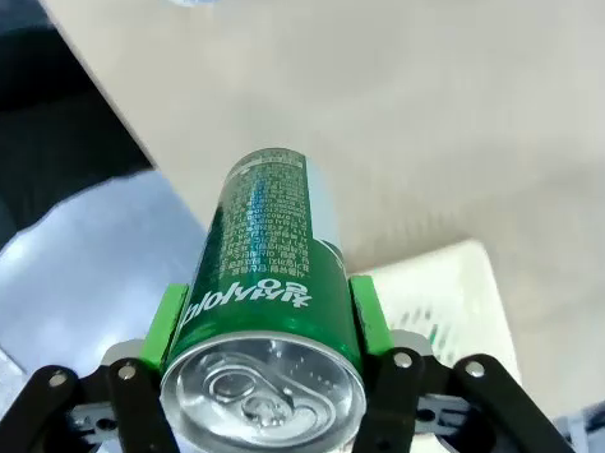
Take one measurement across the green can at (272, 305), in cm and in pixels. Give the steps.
True span: about 4.6 cm
Endpoints: (179, 314), (349, 298)
Apparent span = sqrt((349 - 179)^2 + (314 - 298)^2) = 171 px
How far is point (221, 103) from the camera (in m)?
0.414
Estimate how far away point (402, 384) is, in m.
0.092
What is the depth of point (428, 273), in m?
0.438
